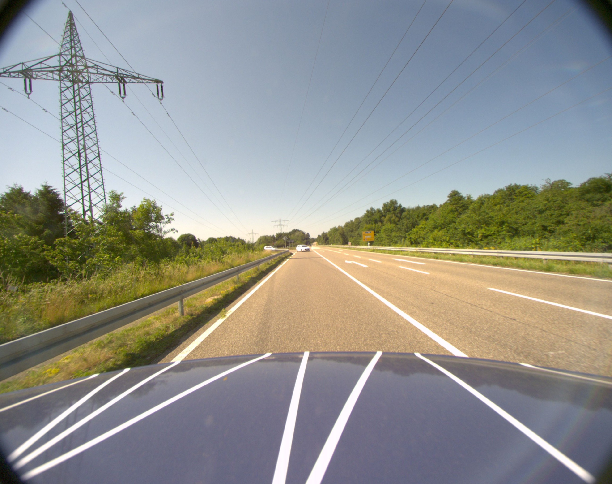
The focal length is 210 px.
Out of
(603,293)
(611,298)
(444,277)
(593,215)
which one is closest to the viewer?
(611,298)

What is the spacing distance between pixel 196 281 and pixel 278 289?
6.41 metres

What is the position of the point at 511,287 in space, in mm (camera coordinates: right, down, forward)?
(6749, 1427, 7110)

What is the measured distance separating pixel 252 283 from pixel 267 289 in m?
1.37

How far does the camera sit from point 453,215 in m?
44.6

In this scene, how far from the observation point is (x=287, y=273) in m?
12.3

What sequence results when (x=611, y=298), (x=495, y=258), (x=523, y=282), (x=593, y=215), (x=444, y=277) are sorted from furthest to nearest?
(x=593, y=215), (x=495, y=258), (x=444, y=277), (x=523, y=282), (x=611, y=298)

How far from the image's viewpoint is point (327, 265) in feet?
53.6

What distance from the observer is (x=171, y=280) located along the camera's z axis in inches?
408

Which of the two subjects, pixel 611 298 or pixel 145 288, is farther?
pixel 145 288

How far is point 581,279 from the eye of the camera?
7.58 metres

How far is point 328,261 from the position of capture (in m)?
19.5

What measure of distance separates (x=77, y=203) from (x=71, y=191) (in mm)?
1155

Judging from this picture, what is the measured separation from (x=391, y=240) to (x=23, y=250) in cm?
5183

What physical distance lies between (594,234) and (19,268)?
135 feet

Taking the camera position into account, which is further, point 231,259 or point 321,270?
point 231,259

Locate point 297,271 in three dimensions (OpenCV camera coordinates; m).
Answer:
(-0.62, 1.65, 13.15)

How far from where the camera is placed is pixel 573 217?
3142 cm

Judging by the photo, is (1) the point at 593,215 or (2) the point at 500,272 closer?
(2) the point at 500,272

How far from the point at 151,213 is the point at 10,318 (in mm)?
15365

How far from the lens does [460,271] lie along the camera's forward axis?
10.9 meters

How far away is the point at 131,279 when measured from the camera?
9178 mm

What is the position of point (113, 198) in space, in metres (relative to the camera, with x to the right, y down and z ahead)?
(-15.37, -3.60, 17.02)
